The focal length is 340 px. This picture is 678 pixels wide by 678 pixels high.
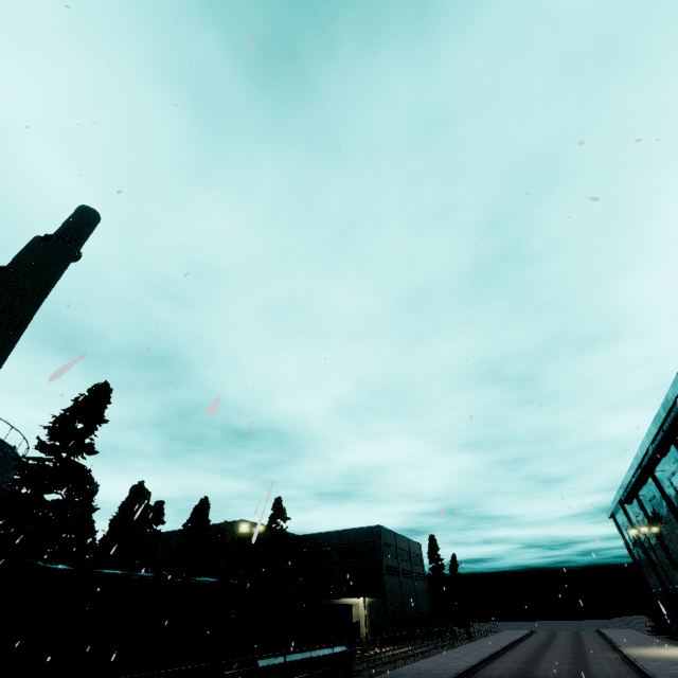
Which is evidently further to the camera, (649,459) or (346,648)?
(649,459)

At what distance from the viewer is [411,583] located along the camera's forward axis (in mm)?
63312

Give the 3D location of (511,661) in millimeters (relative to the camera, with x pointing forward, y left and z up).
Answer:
(31062, -15774, -29558)

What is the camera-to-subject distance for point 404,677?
2339cm

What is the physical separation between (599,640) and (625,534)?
633 inches

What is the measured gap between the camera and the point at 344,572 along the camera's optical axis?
56.1 meters

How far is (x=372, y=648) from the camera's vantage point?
4303cm

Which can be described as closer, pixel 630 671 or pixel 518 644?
pixel 630 671

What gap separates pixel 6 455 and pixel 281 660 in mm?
23456

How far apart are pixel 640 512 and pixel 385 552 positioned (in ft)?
120

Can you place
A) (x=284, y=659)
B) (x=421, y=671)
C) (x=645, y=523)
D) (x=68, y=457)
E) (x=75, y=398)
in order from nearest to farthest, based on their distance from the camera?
(x=284, y=659)
(x=68, y=457)
(x=75, y=398)
(x=421, y=671)
(x=645, y=523)

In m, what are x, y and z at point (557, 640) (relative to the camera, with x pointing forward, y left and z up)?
(49.47, -31.92, -43.98)

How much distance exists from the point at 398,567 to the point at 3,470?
58356 millimetres

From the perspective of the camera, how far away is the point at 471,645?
42.9 metres

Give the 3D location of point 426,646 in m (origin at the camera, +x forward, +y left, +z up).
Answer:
(42.56, -10.97, -38.64)

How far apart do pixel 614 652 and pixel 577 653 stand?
12.2 feet

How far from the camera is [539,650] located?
3800 cm

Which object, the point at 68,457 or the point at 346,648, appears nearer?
the point at 68,457

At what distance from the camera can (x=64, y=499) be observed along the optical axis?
20250mm

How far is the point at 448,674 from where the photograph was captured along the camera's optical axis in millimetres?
24000

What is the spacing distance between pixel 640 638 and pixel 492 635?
84.1 ft

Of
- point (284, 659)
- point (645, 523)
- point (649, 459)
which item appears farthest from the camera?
point (645, 523)

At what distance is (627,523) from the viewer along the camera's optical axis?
168 ft
